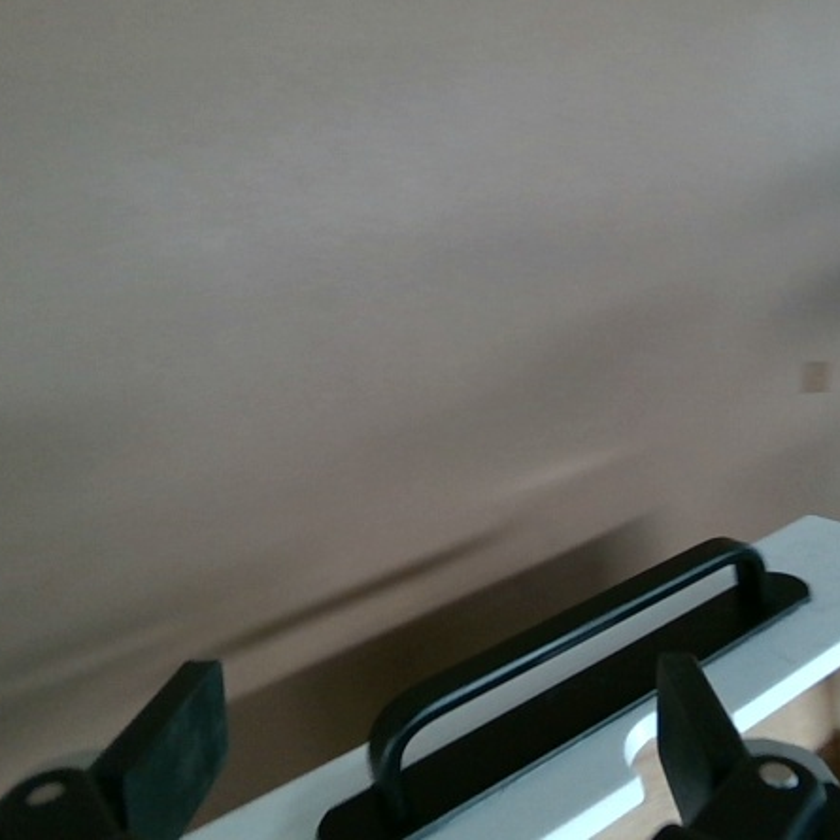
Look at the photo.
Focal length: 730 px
Question: so is the handle left of the tool tip or what
Answer: Yep.

Question: How far must the jaws travel forward to reach the level of the handle? I need it in mm.
Answer: About 62 millimetres.

Question: In this wrist-cam shot, should you move up or down to point straight at the handle?
Answer: Shift down, then it points at the handle.

